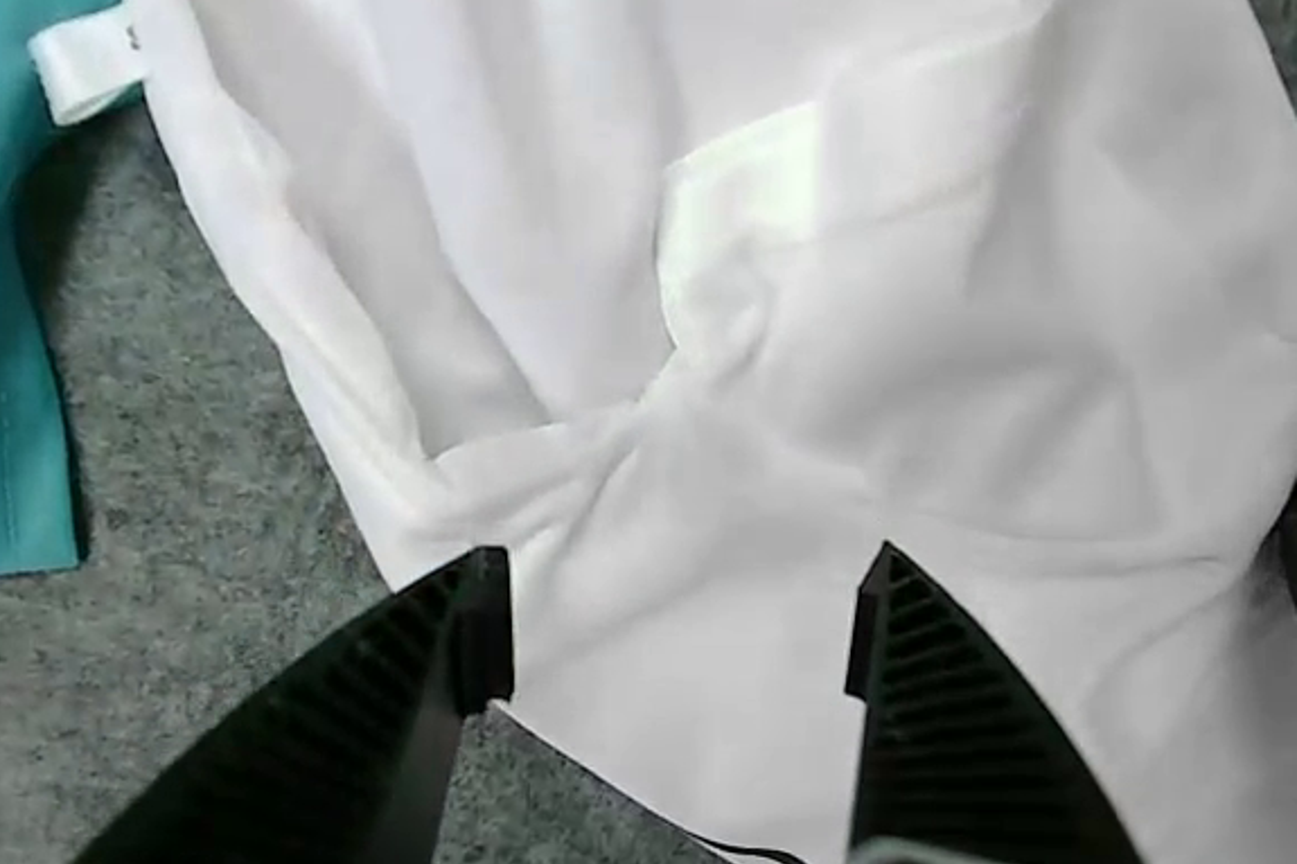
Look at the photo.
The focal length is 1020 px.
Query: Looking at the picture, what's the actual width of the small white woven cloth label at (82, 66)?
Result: 0.016 m
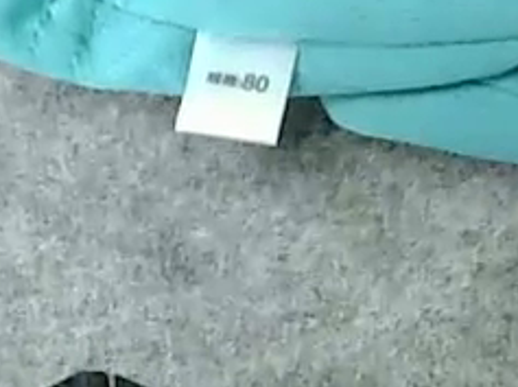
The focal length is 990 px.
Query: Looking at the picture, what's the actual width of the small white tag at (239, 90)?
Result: 0.014 m
